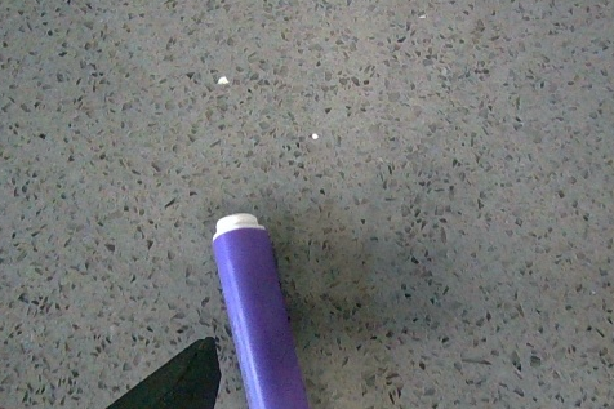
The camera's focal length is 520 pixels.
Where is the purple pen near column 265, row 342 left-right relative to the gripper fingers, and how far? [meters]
left: 0.038 meters
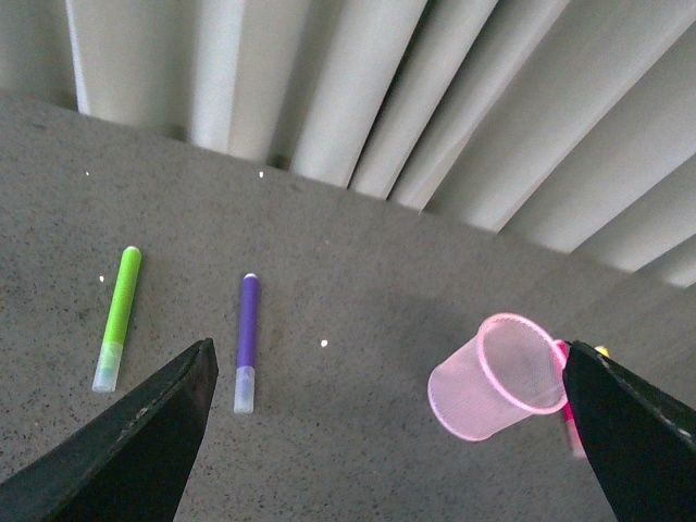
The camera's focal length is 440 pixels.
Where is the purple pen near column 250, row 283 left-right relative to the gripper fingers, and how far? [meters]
left: 0.102 meters
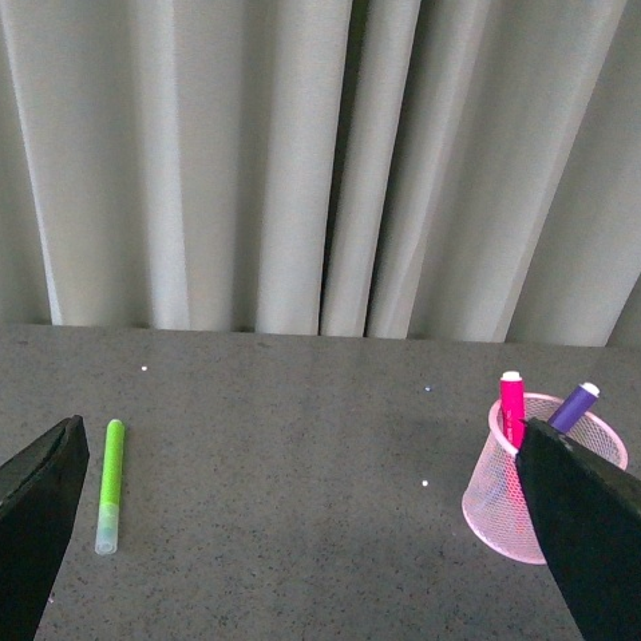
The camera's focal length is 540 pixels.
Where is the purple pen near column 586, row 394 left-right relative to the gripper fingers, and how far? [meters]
right: 0.229 meters
